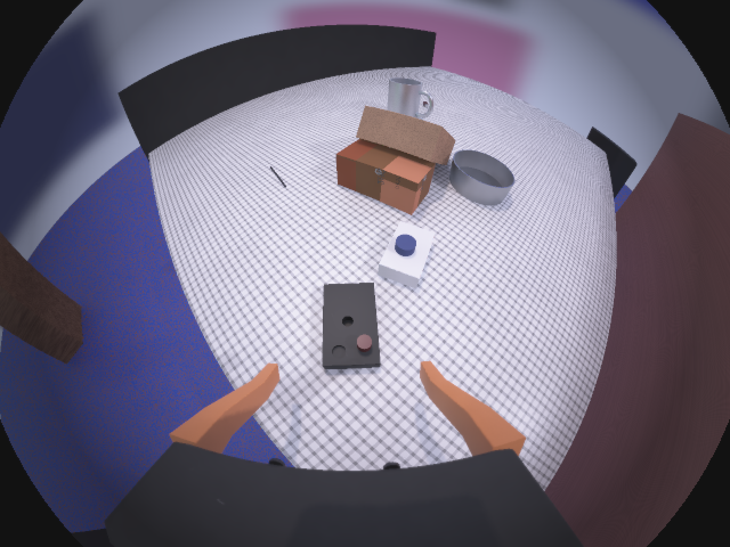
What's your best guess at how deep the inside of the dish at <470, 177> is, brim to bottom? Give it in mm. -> 33 millimeters.
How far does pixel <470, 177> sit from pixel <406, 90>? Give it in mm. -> 266 millimeters.
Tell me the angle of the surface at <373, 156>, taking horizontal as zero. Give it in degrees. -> 0 degrees.
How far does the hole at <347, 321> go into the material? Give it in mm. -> 9 millimeters.
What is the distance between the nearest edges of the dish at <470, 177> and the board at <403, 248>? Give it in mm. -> 113 millimeters.
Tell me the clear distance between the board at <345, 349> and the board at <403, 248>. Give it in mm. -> 18 millimeters.
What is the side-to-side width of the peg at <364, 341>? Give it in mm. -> 12 millimeters.
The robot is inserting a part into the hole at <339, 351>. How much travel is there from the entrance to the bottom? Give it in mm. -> 4 millimeters.
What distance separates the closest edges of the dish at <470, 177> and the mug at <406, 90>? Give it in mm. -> 162 millimeters.
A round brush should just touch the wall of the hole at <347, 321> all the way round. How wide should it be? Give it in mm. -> 10 millimeters.
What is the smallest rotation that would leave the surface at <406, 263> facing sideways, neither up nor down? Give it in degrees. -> 90 degrees.
